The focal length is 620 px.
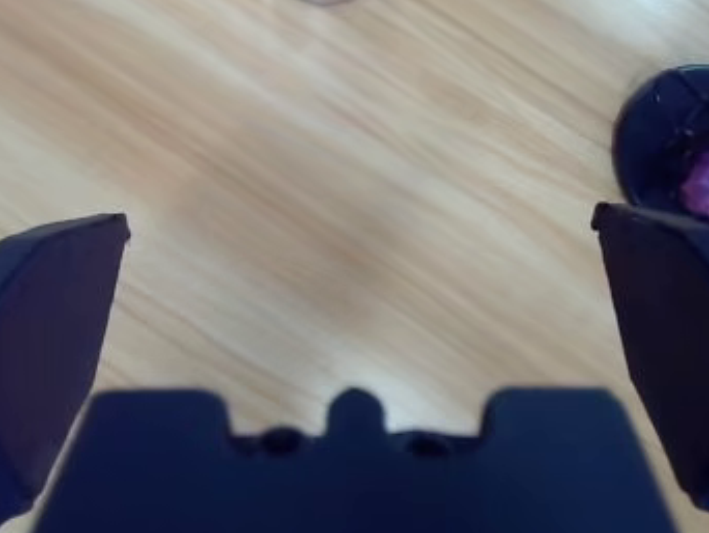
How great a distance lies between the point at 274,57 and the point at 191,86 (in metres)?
0.048

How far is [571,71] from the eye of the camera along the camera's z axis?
350mm

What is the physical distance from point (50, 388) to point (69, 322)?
11mm

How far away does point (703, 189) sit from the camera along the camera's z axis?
304 millimetres

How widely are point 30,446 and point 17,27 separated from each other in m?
0.310

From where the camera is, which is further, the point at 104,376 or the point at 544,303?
the point at 544,303

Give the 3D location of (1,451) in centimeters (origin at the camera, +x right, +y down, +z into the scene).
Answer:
(-4.6, 2.4, 8.1)

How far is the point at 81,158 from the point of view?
12.51 inches

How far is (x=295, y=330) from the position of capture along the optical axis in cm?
31.6

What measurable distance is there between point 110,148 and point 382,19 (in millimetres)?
164

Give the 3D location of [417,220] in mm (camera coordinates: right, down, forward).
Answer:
(34, -25, 330)

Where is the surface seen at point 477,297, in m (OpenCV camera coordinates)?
(0.066, 0.016, 0.327)

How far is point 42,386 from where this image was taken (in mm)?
91

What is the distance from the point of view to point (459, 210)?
1.091ft

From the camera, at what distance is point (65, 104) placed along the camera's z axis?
12.62 inches

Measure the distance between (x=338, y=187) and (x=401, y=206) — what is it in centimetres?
3.5

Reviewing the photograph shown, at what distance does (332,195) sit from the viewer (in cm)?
32.7

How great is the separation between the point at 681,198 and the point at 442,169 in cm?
12.6

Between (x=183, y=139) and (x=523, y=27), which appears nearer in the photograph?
(x=183, y=139)

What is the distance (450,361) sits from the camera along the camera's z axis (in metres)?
0.321
